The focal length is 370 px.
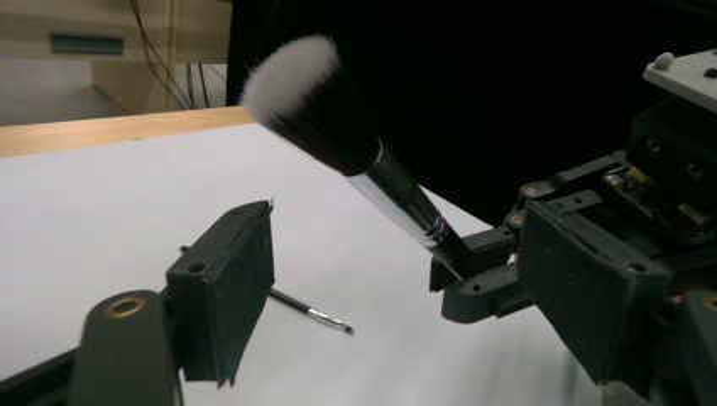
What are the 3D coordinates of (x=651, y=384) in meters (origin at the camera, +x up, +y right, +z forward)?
(-0.034, 0.054, 0.067)

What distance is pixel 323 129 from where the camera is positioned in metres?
0.077

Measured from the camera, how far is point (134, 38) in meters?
1.335

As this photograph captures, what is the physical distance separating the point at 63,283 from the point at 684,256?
0.336 meters

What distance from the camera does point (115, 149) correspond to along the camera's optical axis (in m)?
0.375

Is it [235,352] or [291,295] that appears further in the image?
[291,295]

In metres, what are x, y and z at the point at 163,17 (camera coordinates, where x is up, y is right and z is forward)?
(0.694, -0.737, 1.369)

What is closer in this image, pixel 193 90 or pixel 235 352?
pixel 235 352

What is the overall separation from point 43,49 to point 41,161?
1.180 m

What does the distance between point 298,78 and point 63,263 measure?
26.8 centimetres

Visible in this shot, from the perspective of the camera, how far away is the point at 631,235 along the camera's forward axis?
0.162 metres

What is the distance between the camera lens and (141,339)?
0.185ft

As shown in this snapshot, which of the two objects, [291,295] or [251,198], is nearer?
[291,295]

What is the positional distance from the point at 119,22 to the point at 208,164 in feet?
4.075

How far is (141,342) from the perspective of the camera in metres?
0.056

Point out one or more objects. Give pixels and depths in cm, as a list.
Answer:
- makeup brush [339,134]: 8.0 cm
- thin brush [313,312]: 27.8 cm

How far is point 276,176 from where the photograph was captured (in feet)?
1.416

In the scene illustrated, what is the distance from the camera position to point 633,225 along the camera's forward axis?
0.164 metres
